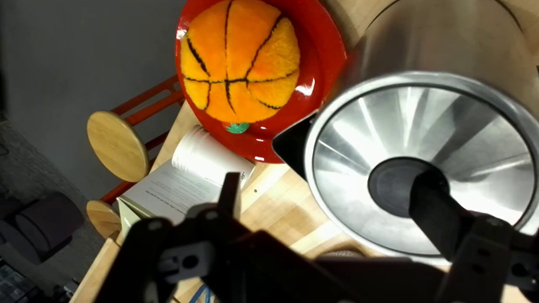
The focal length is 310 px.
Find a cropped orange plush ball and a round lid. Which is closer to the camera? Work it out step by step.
Cropped orange plush ball: at (240, 49), depth: about 31.5 cm
Round lid: at (406, 131), depth: about 15.6 cm
Depths: 15.6 < 31.5
Closer to the camera: round lid
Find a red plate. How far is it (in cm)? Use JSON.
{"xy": [322, 51], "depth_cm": 35.6}
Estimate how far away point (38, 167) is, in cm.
353.9
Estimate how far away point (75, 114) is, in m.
2.623
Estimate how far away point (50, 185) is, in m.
3.676
